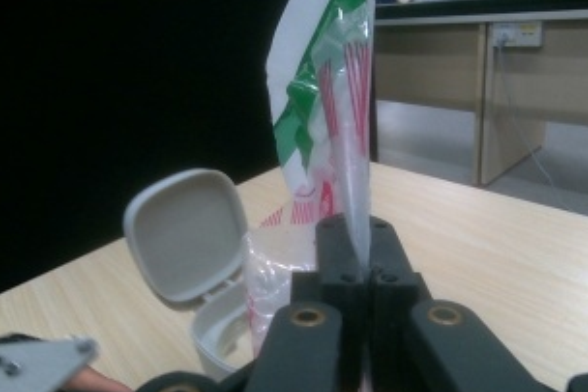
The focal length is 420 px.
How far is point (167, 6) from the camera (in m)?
0.879
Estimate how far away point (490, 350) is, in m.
0.062
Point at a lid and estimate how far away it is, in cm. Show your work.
Pixel: (184, 217)
Endpoints: (136, 260), (240, 208)
Span in the image = sqrt((240 - 136)^2 + (260 - 208)^2) = 116 px
True span: about 7.5 cm
Depth = focal length * true span / span in the image = 420 * 7.5 / 116 = 27.2 cm
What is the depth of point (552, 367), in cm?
30.3
